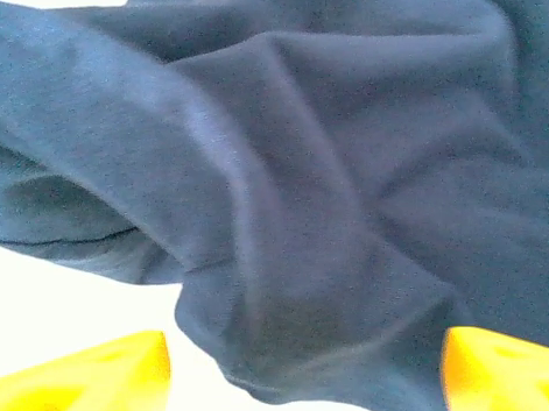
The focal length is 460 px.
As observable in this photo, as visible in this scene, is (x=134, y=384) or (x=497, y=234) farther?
(x=497, y=234)

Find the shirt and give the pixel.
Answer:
(399, 133)

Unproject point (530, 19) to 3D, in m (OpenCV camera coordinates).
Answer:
(0.096, -0.070, 0.162)

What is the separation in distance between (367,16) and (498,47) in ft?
0.178

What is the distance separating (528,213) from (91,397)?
0.153 metres

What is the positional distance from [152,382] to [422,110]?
0.444 feet

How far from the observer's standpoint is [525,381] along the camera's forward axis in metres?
0.067

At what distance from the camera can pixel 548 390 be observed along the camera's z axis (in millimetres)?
70

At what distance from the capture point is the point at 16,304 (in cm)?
27.3

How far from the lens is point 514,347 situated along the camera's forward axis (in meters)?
0.079

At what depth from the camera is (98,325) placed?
24.7 centimetres

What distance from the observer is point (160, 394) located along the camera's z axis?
0.299ft

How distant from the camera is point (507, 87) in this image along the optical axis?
0.545 ft

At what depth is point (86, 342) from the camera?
0.816 ft

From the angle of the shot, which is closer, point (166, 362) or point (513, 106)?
point (166, 362)

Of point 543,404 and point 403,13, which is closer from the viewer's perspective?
point 543,404

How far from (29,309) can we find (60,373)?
221 mm

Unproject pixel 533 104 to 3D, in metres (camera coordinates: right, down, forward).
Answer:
(0.098, -0.038, 0.166)
